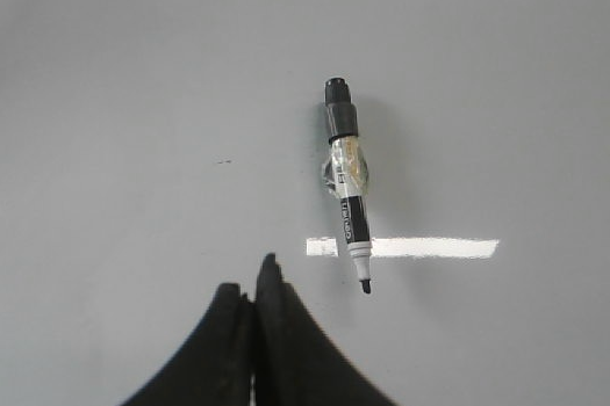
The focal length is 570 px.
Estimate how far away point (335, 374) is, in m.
0.079
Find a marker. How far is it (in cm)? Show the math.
Pixel: (347, 178)
Edges: (340, 77), (351, 257)
Size in the image = sqrt((351 - 340)^2 + (257 - 77)^2) = 180 px
Actual size ≈ 11.4 cm
Depth = focal length * actual size / size in the image = 570 * 11.4 / 180 = 36.1 cm
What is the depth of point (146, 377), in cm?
35.5
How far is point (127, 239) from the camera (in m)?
0.369
